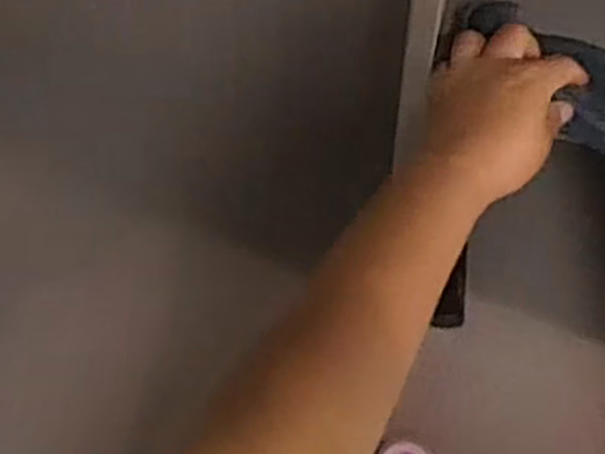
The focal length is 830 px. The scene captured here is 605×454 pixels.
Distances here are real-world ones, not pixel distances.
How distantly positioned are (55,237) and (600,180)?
0.615 meters

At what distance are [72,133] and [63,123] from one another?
17mm

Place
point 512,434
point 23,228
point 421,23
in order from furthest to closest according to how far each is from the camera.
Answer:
1. point 23,228
2. point 512,434
3. point 421,23

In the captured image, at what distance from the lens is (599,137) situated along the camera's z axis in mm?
525

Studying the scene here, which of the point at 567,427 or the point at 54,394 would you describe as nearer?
the point at 567,427

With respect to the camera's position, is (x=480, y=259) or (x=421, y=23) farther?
(x=480, y=259)

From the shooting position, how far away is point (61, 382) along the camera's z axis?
39.18 inches

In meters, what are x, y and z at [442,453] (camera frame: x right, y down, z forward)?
(0.119, 0.192, 0.716)

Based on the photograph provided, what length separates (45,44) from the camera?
3.175ft

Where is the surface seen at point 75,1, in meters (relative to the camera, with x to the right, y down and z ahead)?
(-0.266, -0.264, 0.967)

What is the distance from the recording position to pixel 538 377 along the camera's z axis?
77.5 centimetres

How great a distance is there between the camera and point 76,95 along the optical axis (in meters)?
0.987

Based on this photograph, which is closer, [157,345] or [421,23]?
[421,23]

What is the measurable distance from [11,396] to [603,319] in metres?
0.654

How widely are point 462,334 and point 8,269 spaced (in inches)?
20.31

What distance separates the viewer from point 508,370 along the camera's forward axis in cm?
77.9

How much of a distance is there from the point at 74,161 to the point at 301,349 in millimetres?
674

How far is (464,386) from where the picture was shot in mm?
756

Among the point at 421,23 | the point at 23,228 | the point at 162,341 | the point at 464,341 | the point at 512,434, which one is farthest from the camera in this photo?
the point at 162,341

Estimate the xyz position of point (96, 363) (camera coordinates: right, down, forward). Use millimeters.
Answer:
(-250, 165, 1020)

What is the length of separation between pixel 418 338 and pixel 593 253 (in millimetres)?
501

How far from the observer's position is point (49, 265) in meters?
0.979

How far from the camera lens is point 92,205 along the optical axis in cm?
100.6
